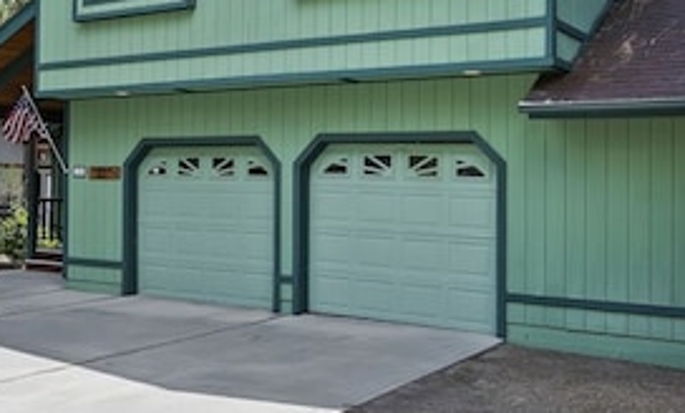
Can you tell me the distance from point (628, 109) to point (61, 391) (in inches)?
209

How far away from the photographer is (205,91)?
425 inches

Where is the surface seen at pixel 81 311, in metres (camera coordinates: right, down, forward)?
(-3.11, 1.23, 10.43)

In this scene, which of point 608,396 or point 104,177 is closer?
point 608,396

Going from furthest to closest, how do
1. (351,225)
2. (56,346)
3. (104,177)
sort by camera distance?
(104,177), (351,225), (56,346)

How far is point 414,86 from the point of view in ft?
31.3

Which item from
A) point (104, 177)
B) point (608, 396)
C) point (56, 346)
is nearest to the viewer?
point (608, 396)

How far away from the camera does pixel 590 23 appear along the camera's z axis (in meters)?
9.39

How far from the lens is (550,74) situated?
28.8ft

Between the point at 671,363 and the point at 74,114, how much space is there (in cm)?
823

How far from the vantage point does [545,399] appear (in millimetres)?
7023

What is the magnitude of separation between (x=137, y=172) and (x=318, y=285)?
10.3ft

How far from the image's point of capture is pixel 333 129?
33.0ft

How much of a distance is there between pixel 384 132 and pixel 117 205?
4188 millimetres

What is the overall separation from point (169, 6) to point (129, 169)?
2437mm

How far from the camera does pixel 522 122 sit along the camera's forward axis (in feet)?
29.4

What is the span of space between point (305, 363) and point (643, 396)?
2.74 m

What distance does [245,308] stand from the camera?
10.7 meters

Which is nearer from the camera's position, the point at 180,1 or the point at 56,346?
the point at 56,346

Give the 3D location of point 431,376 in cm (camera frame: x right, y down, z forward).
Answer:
(72, 139, 757)

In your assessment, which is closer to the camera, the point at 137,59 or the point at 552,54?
the point at 552,54

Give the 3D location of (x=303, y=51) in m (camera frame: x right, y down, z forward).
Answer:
(-0.44, -1.70, 9.55)

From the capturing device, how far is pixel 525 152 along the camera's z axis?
354 inches
